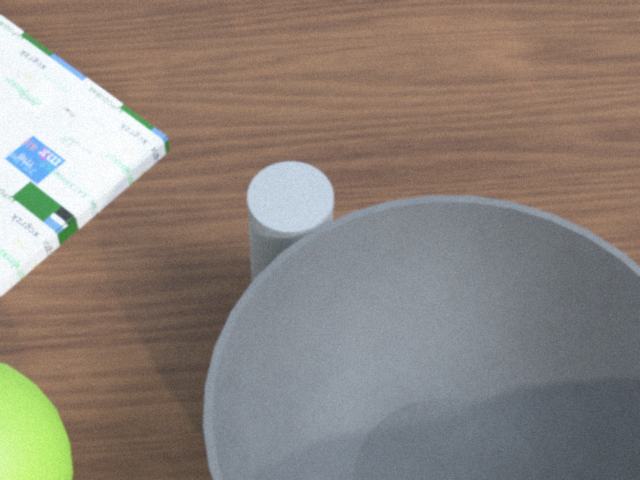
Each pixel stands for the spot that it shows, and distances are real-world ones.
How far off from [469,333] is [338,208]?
8.5cm

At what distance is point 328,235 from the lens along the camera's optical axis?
519 millimetres

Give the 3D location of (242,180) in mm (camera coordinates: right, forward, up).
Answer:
(-33, 610, 25)

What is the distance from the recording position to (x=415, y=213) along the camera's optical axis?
20.79 inches

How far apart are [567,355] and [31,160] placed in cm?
23.4

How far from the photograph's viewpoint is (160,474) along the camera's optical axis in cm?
53.6

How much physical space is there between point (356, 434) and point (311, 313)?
0.160 ft

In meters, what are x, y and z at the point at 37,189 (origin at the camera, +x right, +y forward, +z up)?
(-0.116, 0.595, 0.021)

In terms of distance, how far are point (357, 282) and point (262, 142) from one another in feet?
0.35

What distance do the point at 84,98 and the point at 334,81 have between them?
10.9cm

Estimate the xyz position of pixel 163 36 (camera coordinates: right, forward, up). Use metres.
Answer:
(-0.071, 0.653, 0.092)

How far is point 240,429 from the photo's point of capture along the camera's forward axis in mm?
504

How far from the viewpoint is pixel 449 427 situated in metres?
0.54

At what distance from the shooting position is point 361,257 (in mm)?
535

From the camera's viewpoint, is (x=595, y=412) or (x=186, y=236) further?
(x=186, y=236)

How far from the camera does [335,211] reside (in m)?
0.60

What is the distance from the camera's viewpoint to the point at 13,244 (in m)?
0.58

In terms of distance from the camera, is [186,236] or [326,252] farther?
[186,236]

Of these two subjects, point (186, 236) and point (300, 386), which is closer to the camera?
point (300, 386)

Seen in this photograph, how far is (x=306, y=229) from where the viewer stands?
20.34 inches

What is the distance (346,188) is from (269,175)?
8.4 centimetres
